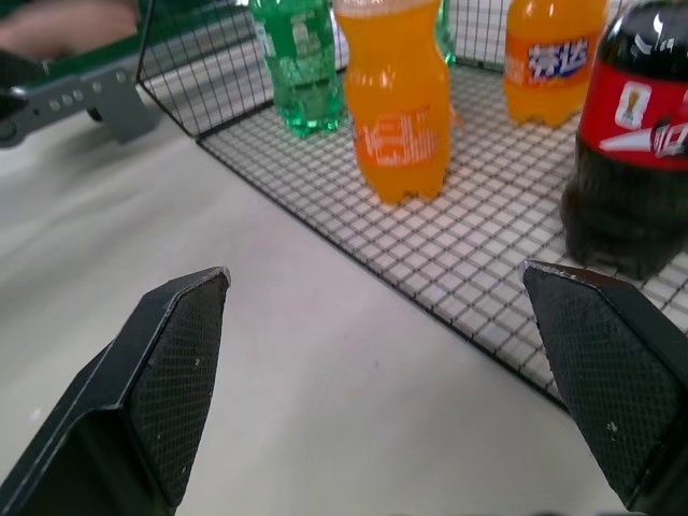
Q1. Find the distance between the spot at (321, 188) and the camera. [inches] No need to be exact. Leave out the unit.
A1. 12

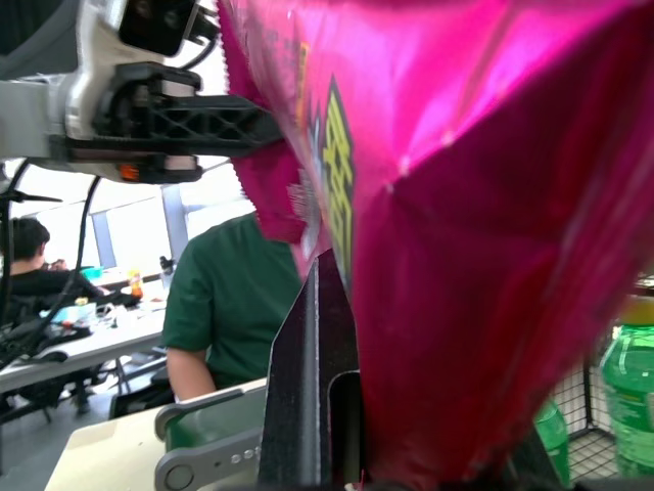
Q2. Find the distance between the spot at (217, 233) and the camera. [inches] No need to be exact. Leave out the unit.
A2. 34

